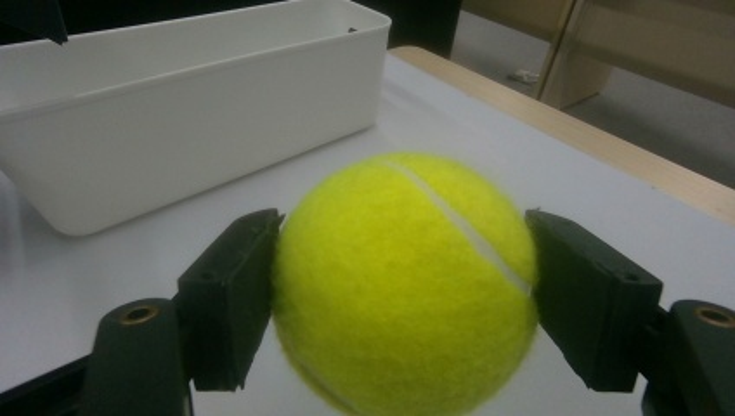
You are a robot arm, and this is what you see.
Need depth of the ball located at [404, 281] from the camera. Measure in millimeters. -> 63 mm
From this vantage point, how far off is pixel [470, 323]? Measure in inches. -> 2.5 in
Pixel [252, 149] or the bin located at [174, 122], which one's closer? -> the bin located at [174, 122]
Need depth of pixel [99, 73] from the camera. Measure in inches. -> 10.6 in
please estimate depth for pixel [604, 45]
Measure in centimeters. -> 140.3 cm
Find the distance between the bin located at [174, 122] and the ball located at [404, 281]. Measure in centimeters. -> 22.4 cm
